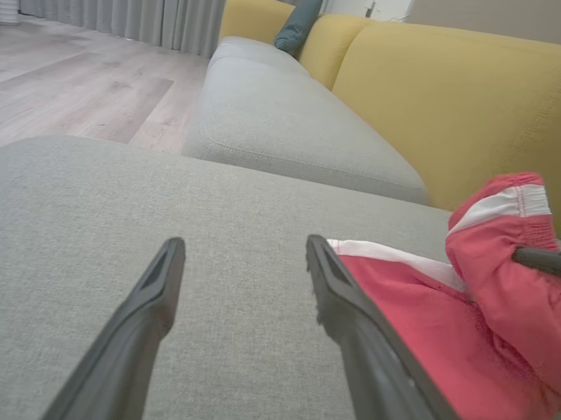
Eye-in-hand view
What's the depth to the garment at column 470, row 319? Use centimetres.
roughly 23.3 cm
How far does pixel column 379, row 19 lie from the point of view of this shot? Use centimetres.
roughly 196.1 cm
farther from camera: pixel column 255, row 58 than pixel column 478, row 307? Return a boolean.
true
